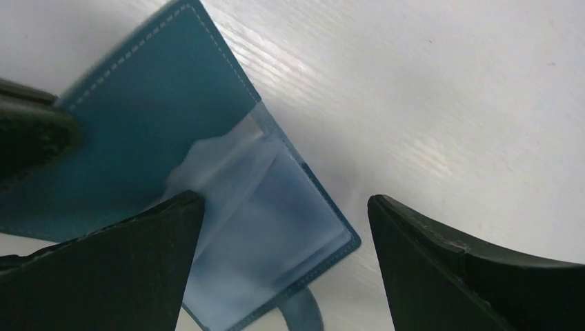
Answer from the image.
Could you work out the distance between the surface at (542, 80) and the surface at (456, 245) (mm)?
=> about 146 mm
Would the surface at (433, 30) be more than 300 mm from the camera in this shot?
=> no
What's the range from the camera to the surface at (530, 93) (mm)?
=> about 167 mm
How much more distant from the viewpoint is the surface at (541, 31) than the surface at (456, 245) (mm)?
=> about 79 mm
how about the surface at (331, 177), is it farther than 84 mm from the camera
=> yes
